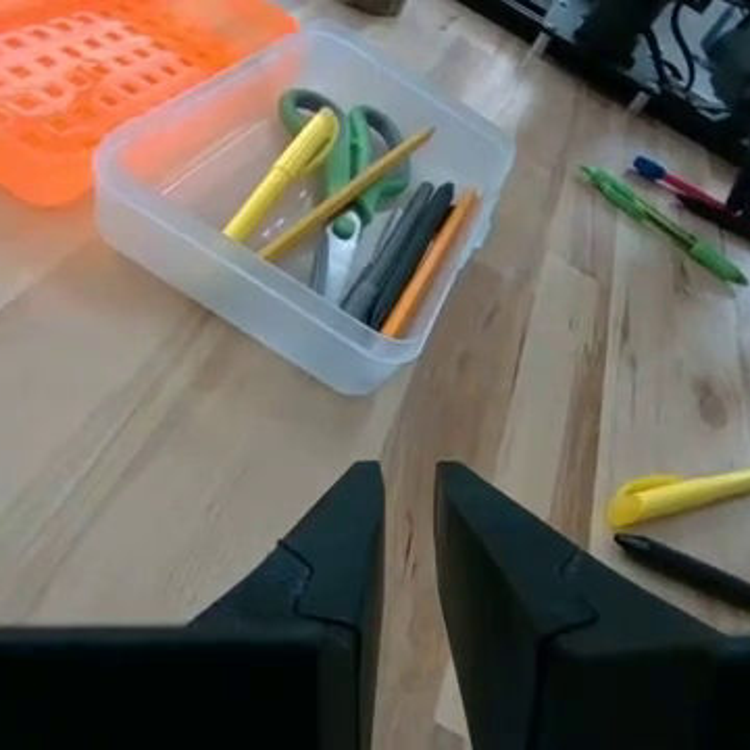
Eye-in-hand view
Which of the green pen near x=615, y=190 or the black pen near x=657, y=555 has the larger y coordinate if y increases upward in the image?
Answer: The green pen
Should a rope on the black pen near x=657, y=555 be pulled rightwards to centre it in the frame?
Answer: No
To move the orange tray near x=9, y=80 toward the frame edge it is already nearest, should the wrist yaw left or right?
Answer: Right
